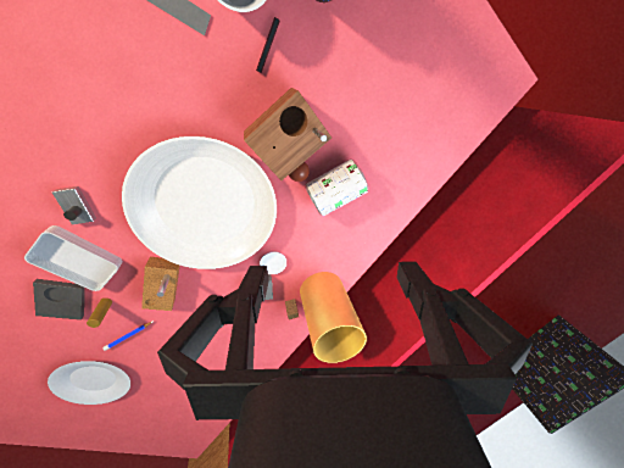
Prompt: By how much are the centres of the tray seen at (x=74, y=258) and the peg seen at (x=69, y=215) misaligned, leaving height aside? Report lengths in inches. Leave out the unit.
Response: 4.5

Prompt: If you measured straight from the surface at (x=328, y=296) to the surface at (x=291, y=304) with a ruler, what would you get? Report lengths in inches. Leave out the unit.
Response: 5.2

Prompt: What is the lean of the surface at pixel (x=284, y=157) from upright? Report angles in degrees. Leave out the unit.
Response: 90

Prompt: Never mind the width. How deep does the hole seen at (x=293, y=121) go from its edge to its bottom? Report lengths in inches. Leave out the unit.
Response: 2.3

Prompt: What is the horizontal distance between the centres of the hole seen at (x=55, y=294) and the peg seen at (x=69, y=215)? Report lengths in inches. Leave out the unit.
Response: 8.5

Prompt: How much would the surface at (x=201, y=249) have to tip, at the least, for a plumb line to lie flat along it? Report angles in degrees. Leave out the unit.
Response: 57

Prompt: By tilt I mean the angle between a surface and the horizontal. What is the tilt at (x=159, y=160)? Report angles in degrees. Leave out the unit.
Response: 38

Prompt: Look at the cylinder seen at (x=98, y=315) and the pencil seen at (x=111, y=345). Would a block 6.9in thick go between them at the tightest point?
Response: no

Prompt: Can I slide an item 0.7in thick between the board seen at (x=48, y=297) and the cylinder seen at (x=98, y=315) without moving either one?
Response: yes

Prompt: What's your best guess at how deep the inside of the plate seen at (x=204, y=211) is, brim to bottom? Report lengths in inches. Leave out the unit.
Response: 1.3

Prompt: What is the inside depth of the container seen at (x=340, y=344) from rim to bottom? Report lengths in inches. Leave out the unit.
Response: 6.9

